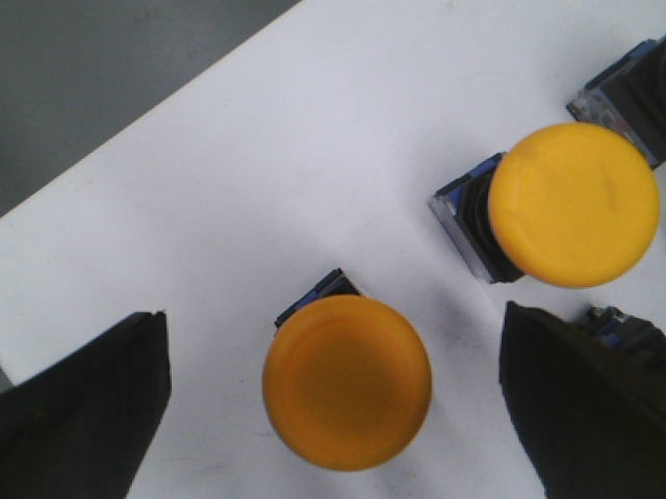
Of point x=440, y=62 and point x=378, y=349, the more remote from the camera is point x=440, y=62.
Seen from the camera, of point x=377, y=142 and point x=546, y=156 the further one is point x=377, y=142.
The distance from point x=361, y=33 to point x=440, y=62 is 1.3in.
